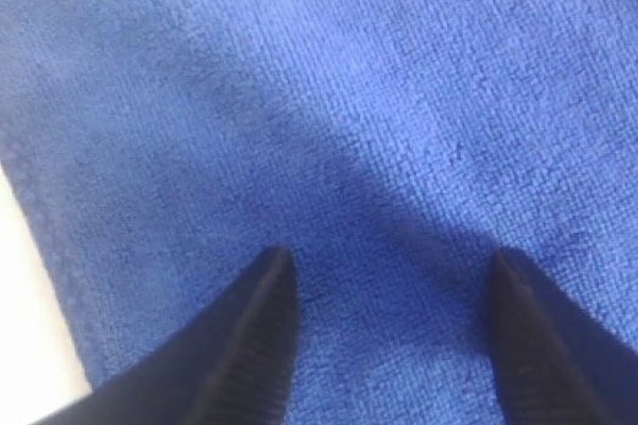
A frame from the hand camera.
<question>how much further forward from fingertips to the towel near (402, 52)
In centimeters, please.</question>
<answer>1.8 cm</answer>
